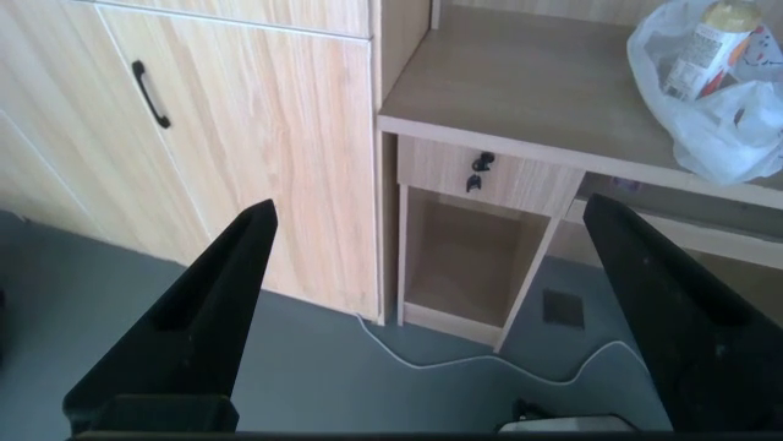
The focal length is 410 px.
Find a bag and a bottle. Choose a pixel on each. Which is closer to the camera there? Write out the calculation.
Bag: pixel (724, 128), depth ≈ 43.8 cm
Bottle: pixel (713, 49), depth ≈ 50.0 cm
Depths: 43.8 < 50.0
Answer: bag
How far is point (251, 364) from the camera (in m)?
0.925
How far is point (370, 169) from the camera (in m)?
0.620
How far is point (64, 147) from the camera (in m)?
0.801
